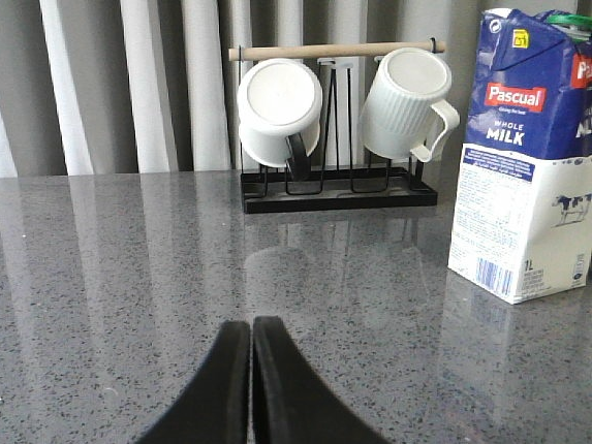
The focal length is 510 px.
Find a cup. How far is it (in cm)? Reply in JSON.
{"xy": [404, 103], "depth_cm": 51.5}
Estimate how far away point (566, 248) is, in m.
0.372
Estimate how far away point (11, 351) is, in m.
0.340
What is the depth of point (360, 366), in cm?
31.3
